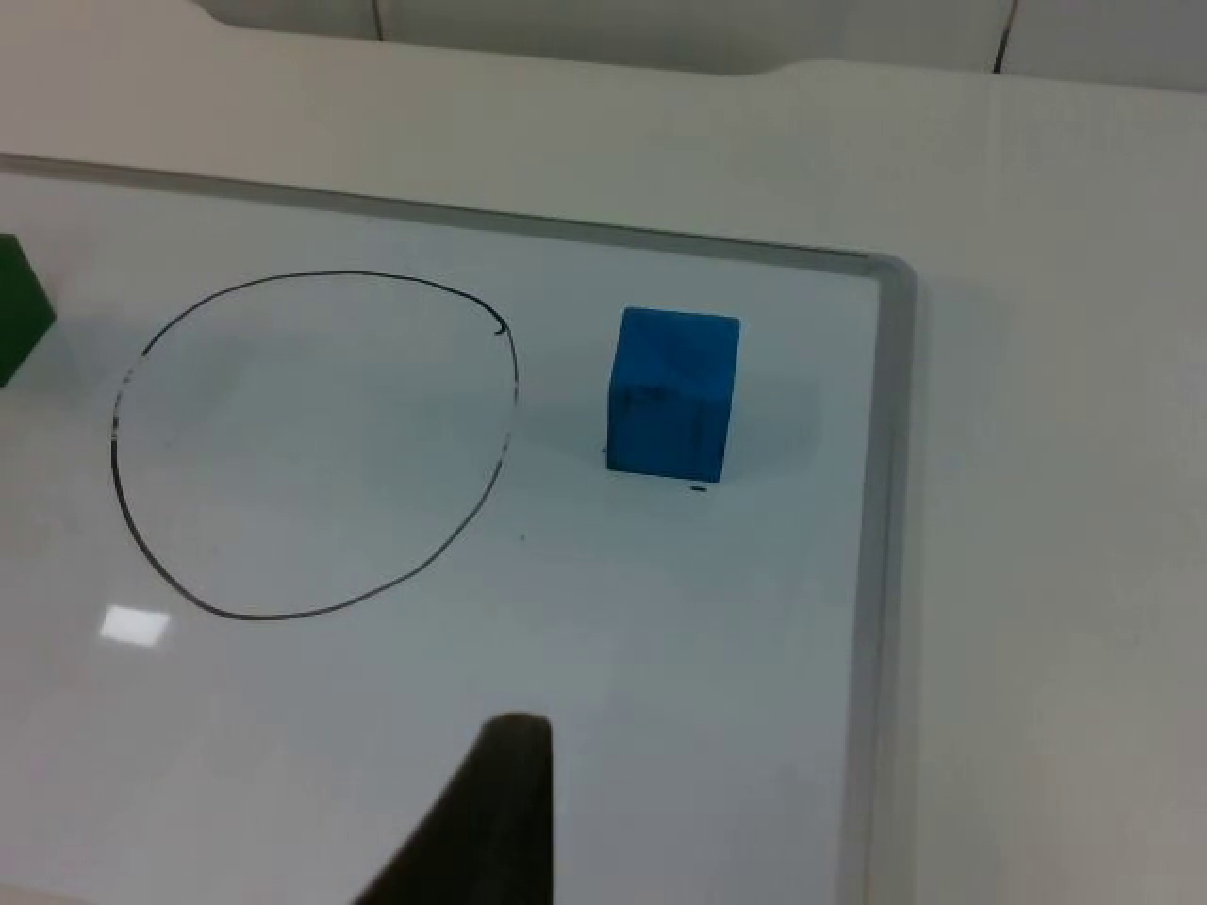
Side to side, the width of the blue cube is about 4.8 cm.
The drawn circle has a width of 17.1 cm.
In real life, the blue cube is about 6.8 cm long.
